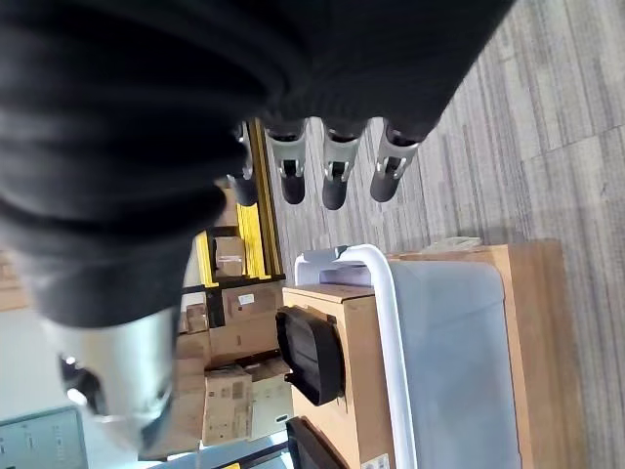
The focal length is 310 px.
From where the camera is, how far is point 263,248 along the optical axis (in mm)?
2317

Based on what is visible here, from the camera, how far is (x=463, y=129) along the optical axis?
84.9 centimetres

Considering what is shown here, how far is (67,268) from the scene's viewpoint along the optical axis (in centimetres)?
6.6

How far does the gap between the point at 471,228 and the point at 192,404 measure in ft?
5.55

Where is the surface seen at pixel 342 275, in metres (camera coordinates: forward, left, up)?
(0.661, -0.095, -0.055)

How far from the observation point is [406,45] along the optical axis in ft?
0.23

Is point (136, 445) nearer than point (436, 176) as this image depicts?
Yes

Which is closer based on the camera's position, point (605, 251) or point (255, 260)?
point (605, 251)

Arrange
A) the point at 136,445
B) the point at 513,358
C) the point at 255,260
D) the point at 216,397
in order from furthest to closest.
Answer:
the point at 255,260 → the point at 216,397 → the point at 513,358 → the point at 136,445

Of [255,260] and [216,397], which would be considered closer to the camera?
[216,397]

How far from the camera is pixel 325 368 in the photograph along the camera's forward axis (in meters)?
0.49

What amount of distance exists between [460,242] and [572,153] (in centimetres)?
32.0

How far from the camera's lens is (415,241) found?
1.05 metres

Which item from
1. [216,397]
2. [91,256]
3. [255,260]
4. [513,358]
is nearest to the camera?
[91,256]

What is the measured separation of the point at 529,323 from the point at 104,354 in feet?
2.36

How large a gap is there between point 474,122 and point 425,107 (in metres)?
0.89

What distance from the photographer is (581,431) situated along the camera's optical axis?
62.8 centimetres

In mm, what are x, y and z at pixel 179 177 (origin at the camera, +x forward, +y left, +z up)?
(65, 25, 15)

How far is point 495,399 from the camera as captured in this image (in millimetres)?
569

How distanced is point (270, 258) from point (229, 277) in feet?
1.11

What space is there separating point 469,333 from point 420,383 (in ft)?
0.45

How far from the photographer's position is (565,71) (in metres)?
0.62

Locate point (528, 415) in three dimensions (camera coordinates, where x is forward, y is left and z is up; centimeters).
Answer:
(58.5, -43.6, -31.4)
